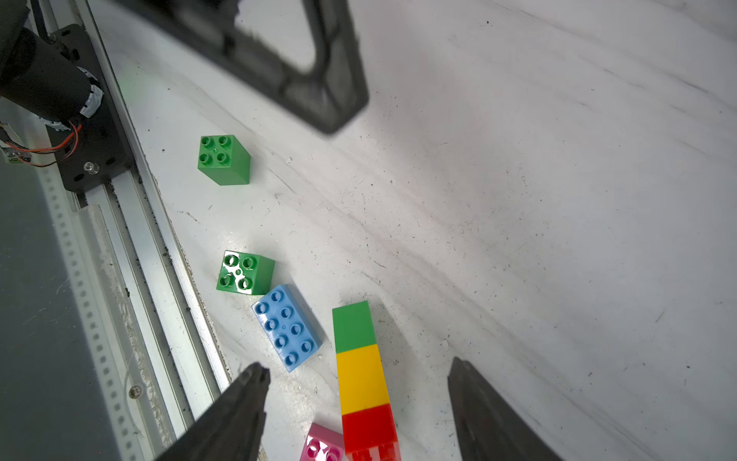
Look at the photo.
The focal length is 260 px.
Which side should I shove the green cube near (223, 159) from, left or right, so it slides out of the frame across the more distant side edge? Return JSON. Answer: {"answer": "left"}
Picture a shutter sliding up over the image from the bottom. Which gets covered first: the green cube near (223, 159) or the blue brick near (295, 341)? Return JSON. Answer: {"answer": "the blue brick"}
